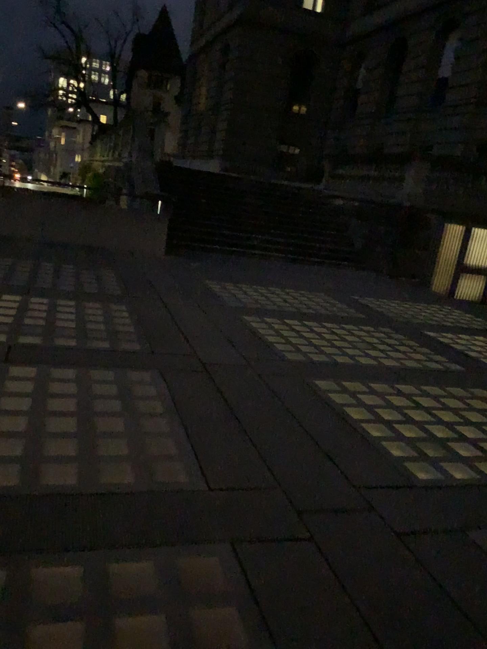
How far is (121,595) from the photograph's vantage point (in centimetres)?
190

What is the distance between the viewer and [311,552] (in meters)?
2.31

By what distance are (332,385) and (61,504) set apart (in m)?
2.58

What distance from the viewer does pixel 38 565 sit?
1979 mm

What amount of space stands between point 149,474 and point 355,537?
3.41 ft

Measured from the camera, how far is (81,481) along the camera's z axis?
2570 mm

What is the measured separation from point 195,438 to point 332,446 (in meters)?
0.87

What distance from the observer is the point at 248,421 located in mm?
3508

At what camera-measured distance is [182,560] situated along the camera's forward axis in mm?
2123

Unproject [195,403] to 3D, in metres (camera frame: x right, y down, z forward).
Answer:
(-0.32, 0.58, 3.64)

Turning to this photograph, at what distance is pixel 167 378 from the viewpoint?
3.98 m

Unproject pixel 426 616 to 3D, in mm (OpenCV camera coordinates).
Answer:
(708, 1152, 2070)

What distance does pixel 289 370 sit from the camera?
4594 mm

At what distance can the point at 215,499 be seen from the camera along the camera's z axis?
8.45ft

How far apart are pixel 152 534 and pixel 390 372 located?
10.7ft

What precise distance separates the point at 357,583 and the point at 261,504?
0.59 meters

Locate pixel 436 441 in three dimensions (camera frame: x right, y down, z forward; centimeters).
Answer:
(133, 85, 369)
